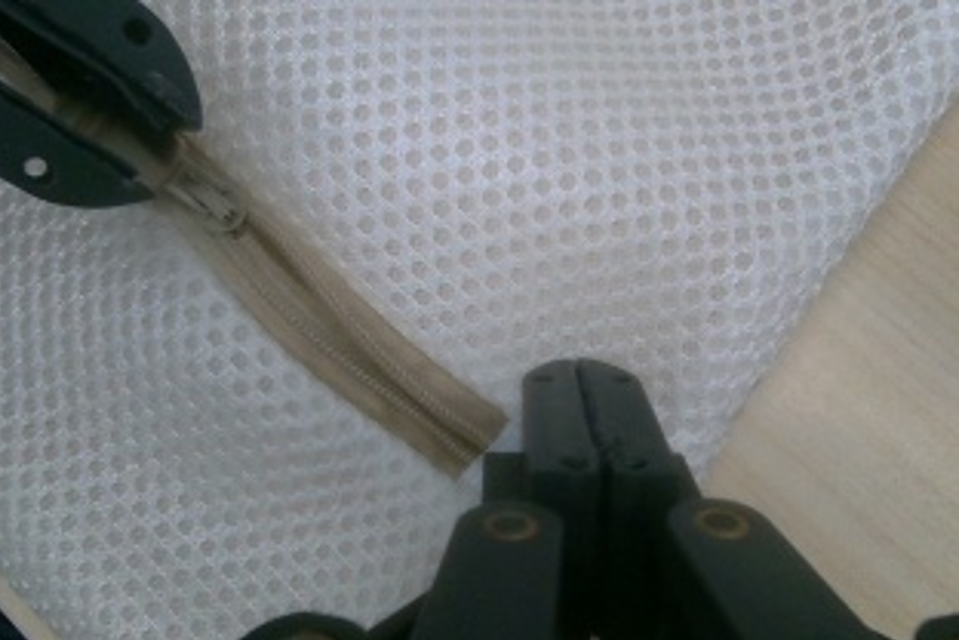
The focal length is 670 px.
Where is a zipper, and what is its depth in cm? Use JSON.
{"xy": [302, 300], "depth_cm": 11.7}
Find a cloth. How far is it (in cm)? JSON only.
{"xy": [582, 176], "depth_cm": 11.5}
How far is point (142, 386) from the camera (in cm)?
11.8
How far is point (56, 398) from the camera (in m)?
0.12
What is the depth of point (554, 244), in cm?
11.5
